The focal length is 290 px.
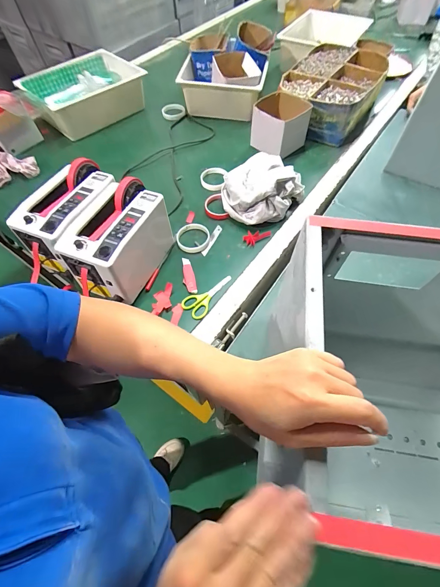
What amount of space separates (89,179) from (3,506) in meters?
0.613

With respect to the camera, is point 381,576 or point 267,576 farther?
point 381,576

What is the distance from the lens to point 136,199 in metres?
0.600

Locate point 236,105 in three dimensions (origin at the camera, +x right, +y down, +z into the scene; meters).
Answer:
(0.058, -0.663, 1.005)

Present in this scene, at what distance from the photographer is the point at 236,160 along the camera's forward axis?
91.1 centimetres

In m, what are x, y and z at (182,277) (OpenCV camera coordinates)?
(-0.088, -0.038, 0.676)

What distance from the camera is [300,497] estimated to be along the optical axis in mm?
200

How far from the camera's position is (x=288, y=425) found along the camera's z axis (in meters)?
0.201

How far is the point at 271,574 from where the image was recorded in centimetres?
18.3

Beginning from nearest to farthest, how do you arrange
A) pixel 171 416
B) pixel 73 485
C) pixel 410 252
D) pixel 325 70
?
pixel 73 485 → pixel 410 252 → pixel 325 70 → pixel 171 416

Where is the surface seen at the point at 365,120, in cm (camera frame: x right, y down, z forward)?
(52.2, -62.1, 102.6)

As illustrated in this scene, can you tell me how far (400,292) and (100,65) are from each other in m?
1.226

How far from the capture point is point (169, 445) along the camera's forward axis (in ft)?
3.605

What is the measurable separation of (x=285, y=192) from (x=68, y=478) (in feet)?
2.281

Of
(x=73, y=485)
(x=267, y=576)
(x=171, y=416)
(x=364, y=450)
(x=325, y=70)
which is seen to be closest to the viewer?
(x=267, y=576)

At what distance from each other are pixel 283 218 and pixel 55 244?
535mm

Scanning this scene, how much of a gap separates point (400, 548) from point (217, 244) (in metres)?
0.633

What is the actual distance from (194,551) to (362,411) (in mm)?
151

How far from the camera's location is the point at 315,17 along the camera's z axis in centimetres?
135.6

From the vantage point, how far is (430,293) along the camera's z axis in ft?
1.406

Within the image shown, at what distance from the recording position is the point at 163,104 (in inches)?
41.70

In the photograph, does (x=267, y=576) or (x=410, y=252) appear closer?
(x=267, y=576)

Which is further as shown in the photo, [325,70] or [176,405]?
[176,405]
